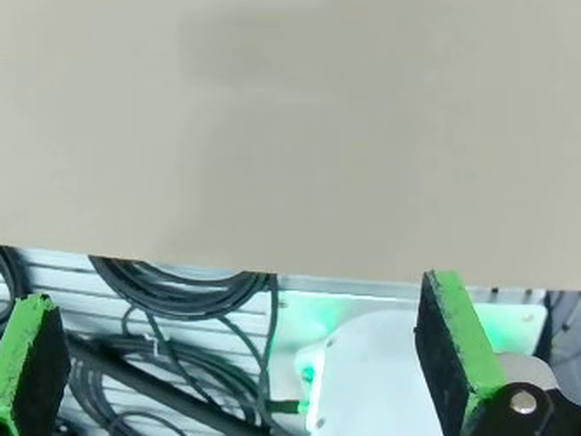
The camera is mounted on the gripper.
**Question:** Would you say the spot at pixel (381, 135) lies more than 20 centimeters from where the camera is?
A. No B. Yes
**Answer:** B. Yes

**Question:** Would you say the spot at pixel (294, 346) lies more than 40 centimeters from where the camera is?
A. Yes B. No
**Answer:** A. Yes

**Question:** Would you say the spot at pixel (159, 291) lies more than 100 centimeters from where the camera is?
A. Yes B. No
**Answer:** B. No

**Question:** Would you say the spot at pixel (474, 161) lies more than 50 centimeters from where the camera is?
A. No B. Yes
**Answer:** A. No

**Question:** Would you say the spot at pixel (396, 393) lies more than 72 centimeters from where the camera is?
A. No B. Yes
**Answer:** A. No

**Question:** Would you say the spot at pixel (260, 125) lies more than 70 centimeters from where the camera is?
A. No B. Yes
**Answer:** A. No

